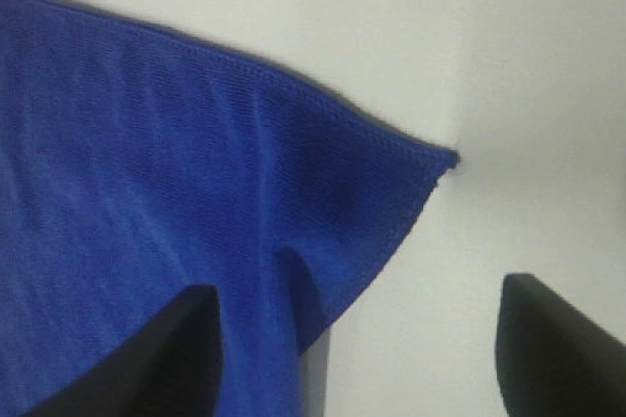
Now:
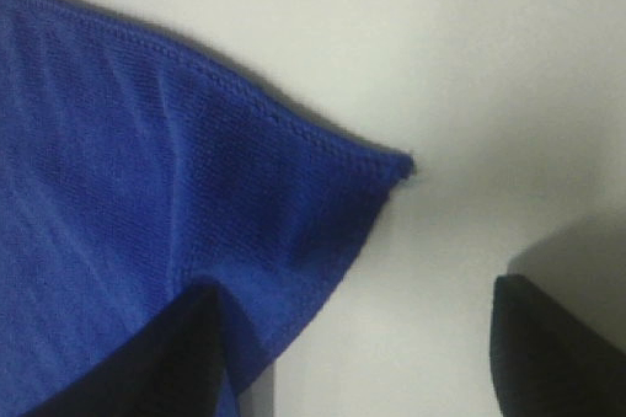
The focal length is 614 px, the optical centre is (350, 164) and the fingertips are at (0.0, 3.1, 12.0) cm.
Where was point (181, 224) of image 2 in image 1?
[273, 205]
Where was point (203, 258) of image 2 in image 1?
[291, 231]
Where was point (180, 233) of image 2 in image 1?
[272, 211]
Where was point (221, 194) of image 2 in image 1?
[306, 182]
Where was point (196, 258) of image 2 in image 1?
[286, 231]
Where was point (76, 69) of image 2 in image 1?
[177, 88]
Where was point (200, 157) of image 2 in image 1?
[289, 154]
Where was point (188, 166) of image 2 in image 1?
[280, 161]
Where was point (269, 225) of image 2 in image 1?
[344, 206]
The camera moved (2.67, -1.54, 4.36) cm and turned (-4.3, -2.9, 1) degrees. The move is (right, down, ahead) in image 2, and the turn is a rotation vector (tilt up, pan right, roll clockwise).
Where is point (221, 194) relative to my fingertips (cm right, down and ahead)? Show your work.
Same point in image 1: (306, 182)
Lens distortion: small
Corrected for the turn = (306, 182) rotated by (4.3, 2.9, -1) degrees = (337, 136)
Disparity in x = 337 − 221 = 116 px
Pixels from centre = 337 − 350 = -13 px
Depth = (focal length × move right − pixels from centre × move ahead) ÷ disparity = (614 × 2.67 − (-13) × 4.36) ÷ 116 = (1639.38 − (-56.68)) ÷ 116 = 1696.06 ÷ 116 = 14.6 cm
Right of the camera = (x − centre x) × depth ÷ focal length = (221 − 350) × 14.6 ÷ 614 = -3.1 cm
Down from the camera = (y − centre y) × depth ÷ focal length = (194 − 164) × 14.6 ÷ 614 = 0.7 cm
Offset = (right, down, depth) − fingertips = (-3.1, 0.7, 14.6) − (0.0, 3.1, 12.0) = (-3.1, -2.4, 2.6) cm
Between the fingers? no
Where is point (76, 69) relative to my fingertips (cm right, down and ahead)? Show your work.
Same point in image 1: (177, 88)
Lens distortion: small
Corrected for the turn = (177, 88) rotated by (4.3, 2.9, -1) degrees = (207, 45)
Disparity in x = 207 − 76 = 131 px
Pixels from centre = 207 − 350 = -143 px
Depth = (focal length × move right − pixels from centre × move ahead) ÷ disparity = (614 × 2.67 − (-143) × 4.36) ÷ 131 = (1639.38 − (-623.48)) ÷ 131 = 2262.86 ÷ 131 = 17.3 cm
Right of the camera = (x − centre x) × depth ÷ focal length = (76 − 350) × 17.3 ÷ 614 = -7.7 cm
Down from the camera = (y − centre y) × depth ÷ focal length = (69 − 164) × 17.3 ÷ 614 = -2.7 cm
Offset = (right, down, depth) − fingertips = (-7.7, -2.7, 17.3) − (0.0, 3.1, 12.0) = (-7.7, -5.8, 5.3) cm
Between the fingers? no
